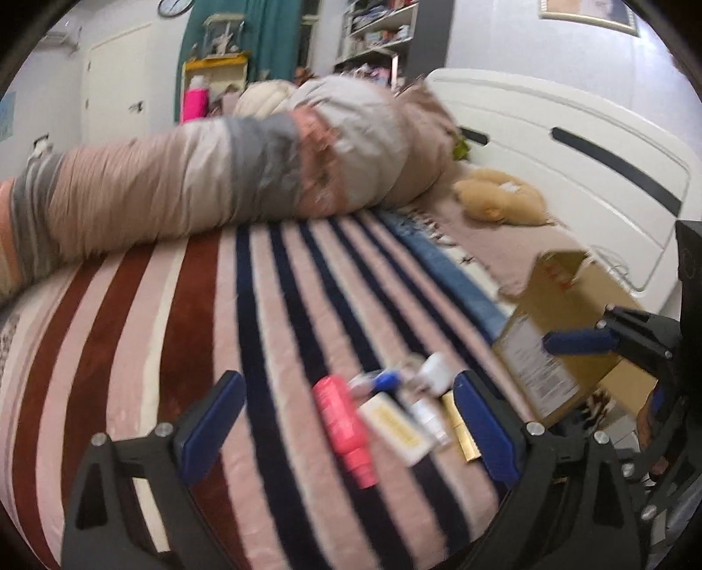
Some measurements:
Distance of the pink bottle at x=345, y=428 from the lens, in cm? 23 cm
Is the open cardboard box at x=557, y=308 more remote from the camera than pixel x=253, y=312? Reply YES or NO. NO
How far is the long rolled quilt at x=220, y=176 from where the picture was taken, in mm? 430 mm
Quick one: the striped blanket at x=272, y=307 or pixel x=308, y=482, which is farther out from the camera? the striped blanket at x=272, y=307
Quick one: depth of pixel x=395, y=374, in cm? 29 cm
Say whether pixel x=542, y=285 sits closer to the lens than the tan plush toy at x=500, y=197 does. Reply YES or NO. YES
